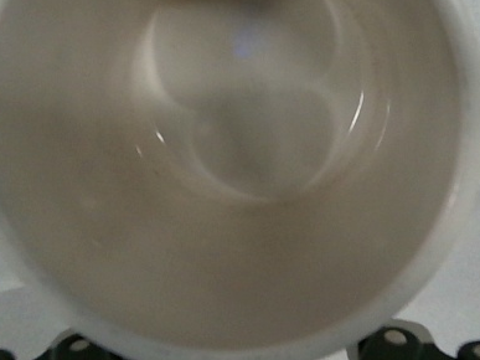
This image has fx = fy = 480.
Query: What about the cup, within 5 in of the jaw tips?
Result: yep
